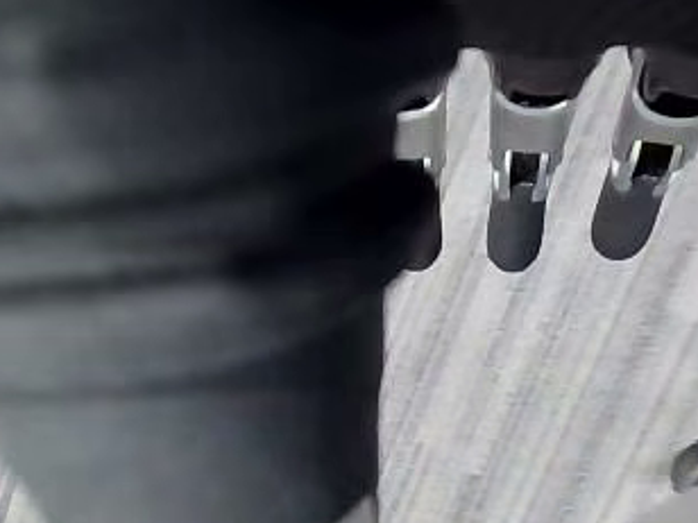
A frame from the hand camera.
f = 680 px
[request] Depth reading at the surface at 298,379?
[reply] 2.4 inches
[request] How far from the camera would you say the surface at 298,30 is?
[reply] 2.0 inches
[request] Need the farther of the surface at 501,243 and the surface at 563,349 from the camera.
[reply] The surface at 563,349
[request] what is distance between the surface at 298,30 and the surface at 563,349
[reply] 23.5 inches
